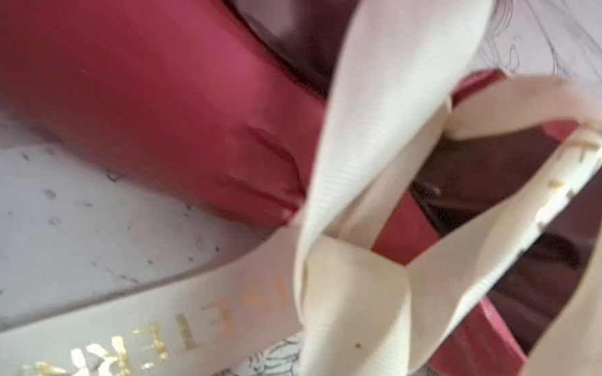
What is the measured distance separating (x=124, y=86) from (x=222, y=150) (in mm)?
21

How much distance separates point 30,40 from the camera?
10.1 centimetres

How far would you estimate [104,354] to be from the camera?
117 millimetres

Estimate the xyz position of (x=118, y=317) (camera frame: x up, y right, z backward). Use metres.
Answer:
(-0.031, -0.045, -0.122)

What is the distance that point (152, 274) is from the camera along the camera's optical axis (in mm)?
130

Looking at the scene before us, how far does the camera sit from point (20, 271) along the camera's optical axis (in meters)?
0.12

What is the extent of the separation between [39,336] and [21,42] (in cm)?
6.1

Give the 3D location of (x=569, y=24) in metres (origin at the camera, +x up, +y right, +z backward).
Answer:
(0.090, 0.160, -0.266)

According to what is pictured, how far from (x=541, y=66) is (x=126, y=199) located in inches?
8.23

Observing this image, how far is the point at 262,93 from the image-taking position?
10.3cm

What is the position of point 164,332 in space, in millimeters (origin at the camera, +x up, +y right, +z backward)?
(-36, -34, -123)

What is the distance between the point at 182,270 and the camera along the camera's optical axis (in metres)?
0.13

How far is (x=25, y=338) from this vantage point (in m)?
0.12

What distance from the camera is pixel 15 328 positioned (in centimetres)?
11.5

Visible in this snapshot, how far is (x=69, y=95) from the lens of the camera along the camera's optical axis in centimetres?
10.3
